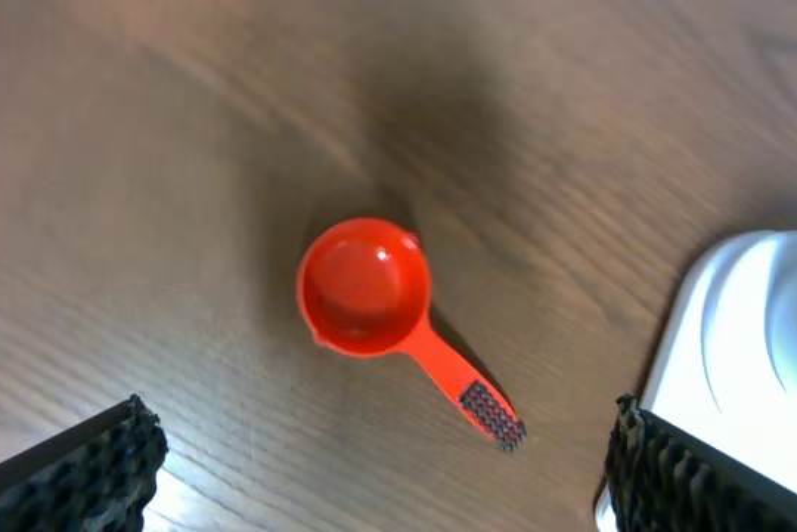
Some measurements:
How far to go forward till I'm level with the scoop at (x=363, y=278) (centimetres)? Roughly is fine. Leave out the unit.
16
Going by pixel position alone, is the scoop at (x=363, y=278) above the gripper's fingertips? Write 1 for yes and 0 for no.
1
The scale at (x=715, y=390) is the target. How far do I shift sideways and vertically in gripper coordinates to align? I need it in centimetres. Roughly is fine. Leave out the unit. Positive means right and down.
[19, 11]
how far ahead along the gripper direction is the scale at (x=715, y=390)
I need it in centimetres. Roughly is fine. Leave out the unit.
14
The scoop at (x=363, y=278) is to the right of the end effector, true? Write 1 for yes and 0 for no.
0
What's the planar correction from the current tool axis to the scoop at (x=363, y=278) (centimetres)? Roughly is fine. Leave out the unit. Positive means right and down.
[-1, 5]
